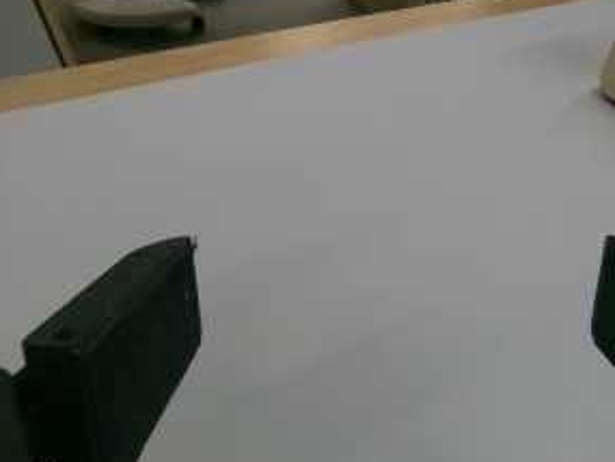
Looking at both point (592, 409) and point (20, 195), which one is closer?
point (592, 409)

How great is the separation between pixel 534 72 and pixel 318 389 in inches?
13.38

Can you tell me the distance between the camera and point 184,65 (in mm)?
432

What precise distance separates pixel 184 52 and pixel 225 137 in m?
0.172

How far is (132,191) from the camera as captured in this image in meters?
0.292

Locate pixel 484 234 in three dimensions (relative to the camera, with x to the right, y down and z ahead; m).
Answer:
(0.102, 0.002, 0.261)

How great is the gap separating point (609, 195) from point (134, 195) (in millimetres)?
294

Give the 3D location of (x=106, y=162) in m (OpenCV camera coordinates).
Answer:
(-0.127, -0.043, 0.311)

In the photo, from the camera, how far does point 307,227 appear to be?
0.268 m

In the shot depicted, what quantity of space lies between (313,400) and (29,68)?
135.8 cm

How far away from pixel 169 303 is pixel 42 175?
26.2 centimetres

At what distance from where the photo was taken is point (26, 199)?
288 millimetres

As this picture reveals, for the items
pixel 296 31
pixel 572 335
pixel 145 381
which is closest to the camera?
pixel 145 381

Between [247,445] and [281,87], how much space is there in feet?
0.894

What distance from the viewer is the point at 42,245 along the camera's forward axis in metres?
0.263

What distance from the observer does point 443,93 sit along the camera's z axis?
1.199ft

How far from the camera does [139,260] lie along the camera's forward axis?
0.088 meters

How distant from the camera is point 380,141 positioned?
323 millimetres

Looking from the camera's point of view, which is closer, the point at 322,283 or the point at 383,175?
the point at 322,283

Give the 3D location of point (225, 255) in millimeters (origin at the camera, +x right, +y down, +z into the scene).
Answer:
(-43, 13, 255)

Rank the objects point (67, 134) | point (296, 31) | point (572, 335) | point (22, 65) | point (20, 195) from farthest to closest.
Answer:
point (22, 65) > point (296, 31) > point (67, 134) > point (20, 195) > point (572, 335)

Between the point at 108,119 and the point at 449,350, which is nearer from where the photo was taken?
the point at 449,350

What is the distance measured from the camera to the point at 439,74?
0.387m
